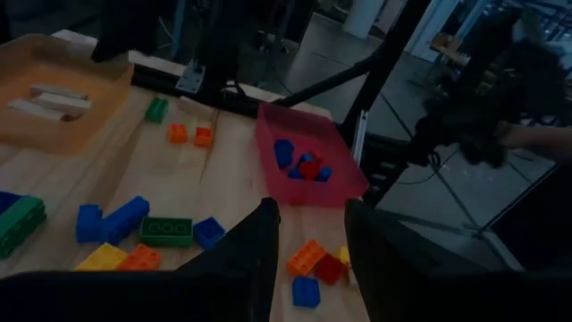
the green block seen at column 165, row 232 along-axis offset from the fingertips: 22.3 centimetres
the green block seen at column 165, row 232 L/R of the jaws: left
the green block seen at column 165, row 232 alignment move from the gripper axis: 16.9 centimetres to the left; 15.5 centimetres down
